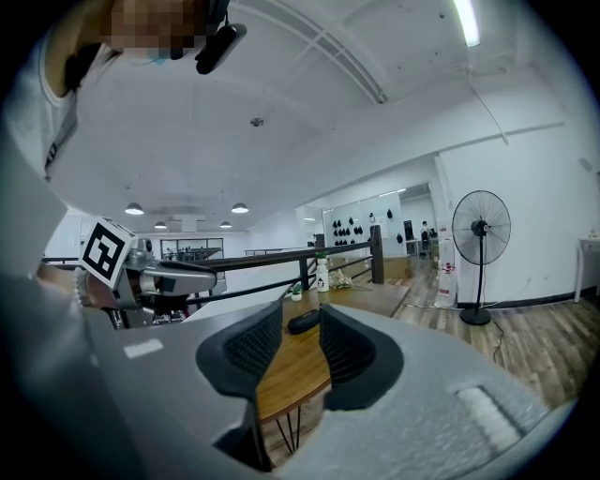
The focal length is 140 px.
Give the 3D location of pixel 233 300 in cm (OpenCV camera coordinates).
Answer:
(-65.4, 60.4, 121.7)

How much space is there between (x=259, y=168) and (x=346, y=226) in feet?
10.384

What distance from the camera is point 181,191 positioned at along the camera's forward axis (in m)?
3.821

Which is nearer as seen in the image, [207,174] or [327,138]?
[327,138]

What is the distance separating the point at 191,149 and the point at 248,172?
161.8 cm

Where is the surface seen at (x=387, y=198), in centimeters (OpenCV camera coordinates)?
(230.2, -106.0, 341.8)

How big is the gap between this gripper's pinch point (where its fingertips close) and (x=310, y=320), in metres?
0.477

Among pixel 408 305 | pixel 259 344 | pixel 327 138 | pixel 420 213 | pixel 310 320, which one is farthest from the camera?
pixel 420 213

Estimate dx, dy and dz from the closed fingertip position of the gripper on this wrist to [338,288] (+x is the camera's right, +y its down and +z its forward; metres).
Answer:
(0.264, 0.304, 0.841)

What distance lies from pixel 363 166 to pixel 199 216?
599.2 centimetres

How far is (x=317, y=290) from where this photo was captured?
0.940 m

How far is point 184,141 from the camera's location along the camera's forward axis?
84.78 inches

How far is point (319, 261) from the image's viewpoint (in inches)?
37.37

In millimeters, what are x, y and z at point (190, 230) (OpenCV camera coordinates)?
(-4503, -299, 4865)

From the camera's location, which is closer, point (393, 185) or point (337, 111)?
point (337, 111)

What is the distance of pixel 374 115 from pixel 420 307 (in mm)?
3169

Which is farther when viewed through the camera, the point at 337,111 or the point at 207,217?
the point at 207,217

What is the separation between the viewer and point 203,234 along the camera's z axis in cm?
521.5

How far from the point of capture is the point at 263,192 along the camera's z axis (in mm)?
4719

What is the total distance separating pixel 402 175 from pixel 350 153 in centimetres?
171.5

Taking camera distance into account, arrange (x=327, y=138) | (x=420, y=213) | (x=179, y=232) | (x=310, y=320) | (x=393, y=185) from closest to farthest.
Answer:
(x=310, y=320) < (x=327, y=138) < (x=393, y=185) < (x=420, y=213) < (x=179, y=232)

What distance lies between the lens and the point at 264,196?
4.684 metres

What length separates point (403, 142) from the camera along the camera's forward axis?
1.594 metres

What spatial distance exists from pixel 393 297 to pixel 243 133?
11.520 ft

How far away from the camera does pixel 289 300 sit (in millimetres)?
813

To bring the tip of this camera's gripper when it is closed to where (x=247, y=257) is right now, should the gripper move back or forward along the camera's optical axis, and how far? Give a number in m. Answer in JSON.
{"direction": "forward", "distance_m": 0.770}

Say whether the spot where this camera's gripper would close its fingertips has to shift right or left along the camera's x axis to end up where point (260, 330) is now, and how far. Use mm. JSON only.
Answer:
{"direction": "left", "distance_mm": 20}
